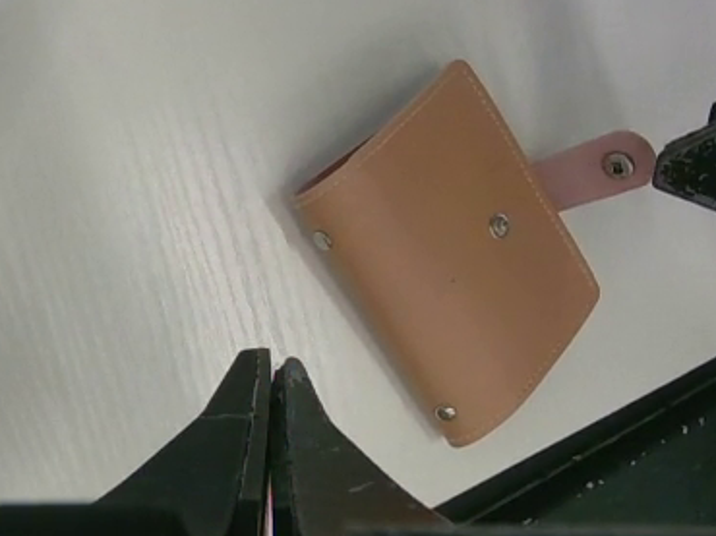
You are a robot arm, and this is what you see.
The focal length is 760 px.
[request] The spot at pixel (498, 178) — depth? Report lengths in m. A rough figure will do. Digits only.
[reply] 0.26
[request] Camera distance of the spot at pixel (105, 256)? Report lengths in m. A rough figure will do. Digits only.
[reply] 0.21
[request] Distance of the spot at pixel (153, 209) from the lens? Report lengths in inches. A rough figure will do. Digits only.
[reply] 9
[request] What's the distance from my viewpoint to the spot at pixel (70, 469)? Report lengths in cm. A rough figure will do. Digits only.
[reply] 21
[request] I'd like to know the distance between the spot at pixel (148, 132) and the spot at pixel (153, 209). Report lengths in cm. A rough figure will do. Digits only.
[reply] 2
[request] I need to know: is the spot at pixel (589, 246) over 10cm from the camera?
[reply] Yes
